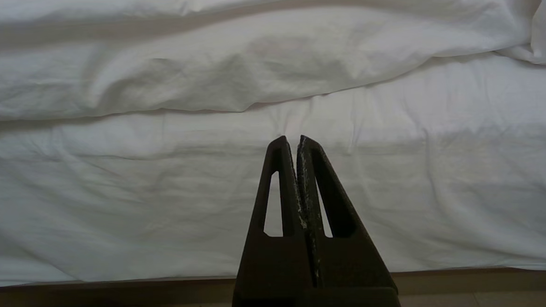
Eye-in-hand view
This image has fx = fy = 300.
Operator: Quick one: pixel (47, 236) or pixel (386, 67), which is farther out from the camera?
Robot: Of pixel (386, 67) and pixel (47, 236), the one sitting further away is pixel (47, 236).
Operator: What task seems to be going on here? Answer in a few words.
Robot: Possibly straightening or making a bed
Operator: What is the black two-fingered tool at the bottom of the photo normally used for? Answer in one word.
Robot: Gripping
Operator: Compare the spot near (161, 199) with pixel (273, 35): which one is closer to the camera?
Robot: Between the spot near (161, 199) and pixel (273, 35), the one more in the foreground is pixel (273, 35).
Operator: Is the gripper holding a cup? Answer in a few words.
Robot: No, there's no cup.
